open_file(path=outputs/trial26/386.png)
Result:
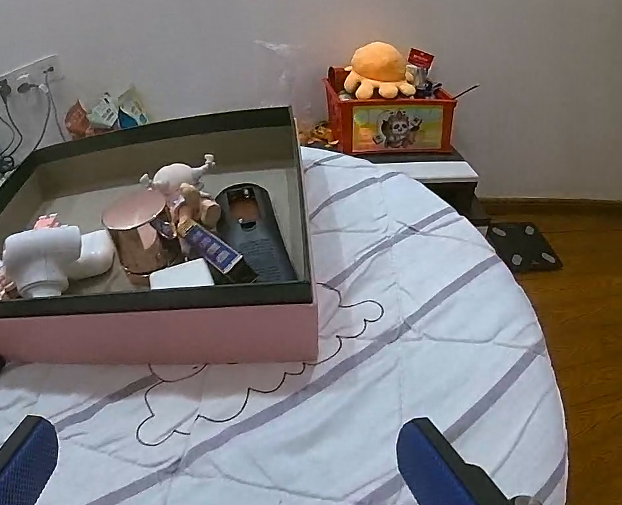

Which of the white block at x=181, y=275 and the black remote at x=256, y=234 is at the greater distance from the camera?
The black remote
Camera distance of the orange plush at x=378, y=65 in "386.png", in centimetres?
Roughly 96.9 cm
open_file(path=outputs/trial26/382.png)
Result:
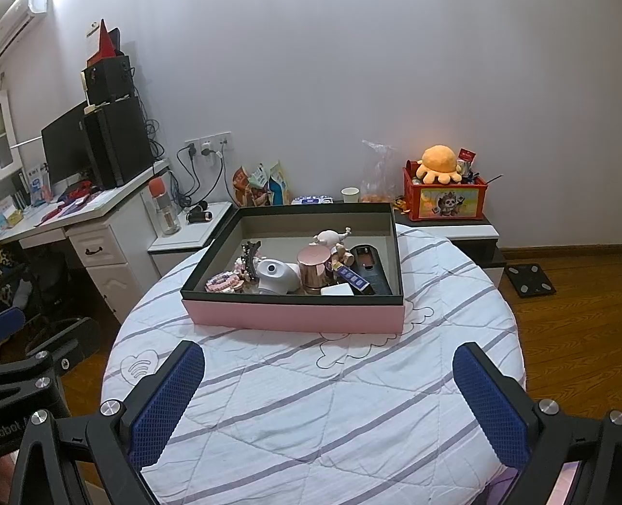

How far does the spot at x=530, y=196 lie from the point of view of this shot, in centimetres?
Roughly 124.4 cm
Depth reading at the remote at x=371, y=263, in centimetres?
Roughly 43.4 cm
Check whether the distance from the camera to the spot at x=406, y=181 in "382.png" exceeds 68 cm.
Yes
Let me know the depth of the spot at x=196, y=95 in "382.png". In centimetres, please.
Roughly 117.8 cm
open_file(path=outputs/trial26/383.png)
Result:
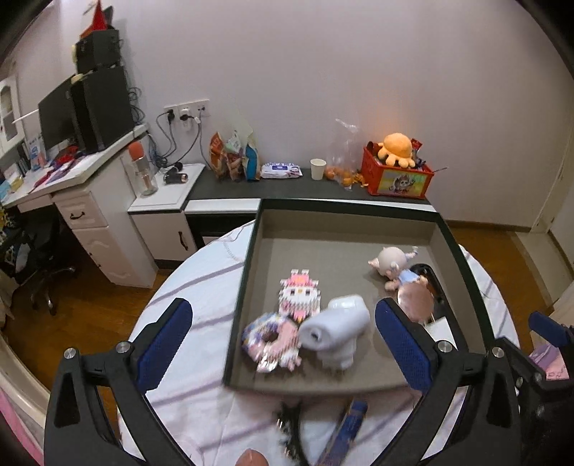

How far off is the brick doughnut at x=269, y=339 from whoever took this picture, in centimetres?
Roughly 19.7 cm
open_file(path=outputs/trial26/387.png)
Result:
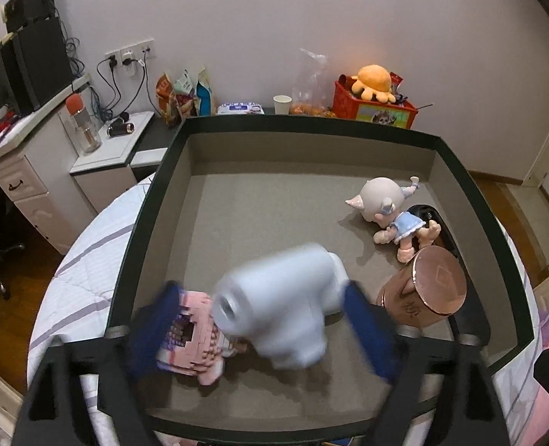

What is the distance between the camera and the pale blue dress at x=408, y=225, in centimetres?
Roughly 16.4 cm
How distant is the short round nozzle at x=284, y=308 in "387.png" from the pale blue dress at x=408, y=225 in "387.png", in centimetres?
Roughly 12.7 cm
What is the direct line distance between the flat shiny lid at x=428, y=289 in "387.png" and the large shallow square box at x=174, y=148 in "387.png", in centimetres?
Roughly 20.6 cm
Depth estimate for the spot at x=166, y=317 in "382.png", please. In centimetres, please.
Roughly 40.7 cm
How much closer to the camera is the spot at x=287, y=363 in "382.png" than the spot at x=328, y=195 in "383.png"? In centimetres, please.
63.6 cm
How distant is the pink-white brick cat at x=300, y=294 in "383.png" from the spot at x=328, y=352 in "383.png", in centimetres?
Roughly 7.1 cm
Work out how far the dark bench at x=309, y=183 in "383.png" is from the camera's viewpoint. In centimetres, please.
Roughly 102.9 cm
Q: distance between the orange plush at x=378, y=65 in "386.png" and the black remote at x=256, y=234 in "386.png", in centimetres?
Roughly 86.1 cm
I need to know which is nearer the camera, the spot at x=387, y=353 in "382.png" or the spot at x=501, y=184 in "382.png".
The spot at x=387, y=353 in "382.png"
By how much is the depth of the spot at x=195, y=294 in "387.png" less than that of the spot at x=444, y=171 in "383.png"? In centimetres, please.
95.3 cm
